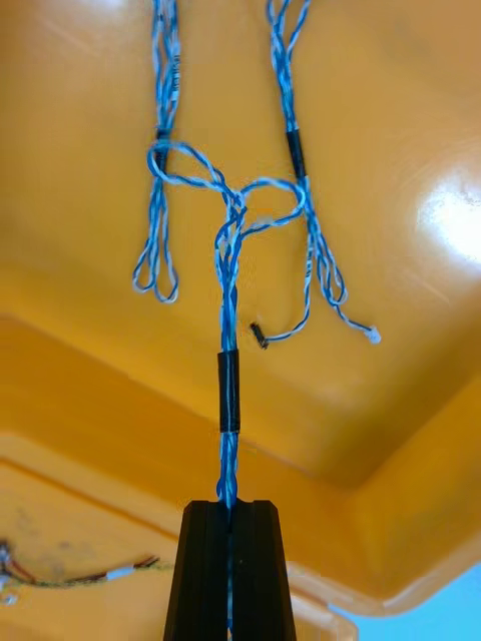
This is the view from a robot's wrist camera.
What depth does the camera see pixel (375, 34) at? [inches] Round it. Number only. 6
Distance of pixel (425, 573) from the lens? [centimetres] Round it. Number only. 19
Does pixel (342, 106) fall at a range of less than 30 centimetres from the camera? Yep.
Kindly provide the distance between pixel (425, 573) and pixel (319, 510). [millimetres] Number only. 59
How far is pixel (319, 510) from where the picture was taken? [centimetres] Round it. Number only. 23
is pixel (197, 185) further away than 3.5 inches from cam Yep.
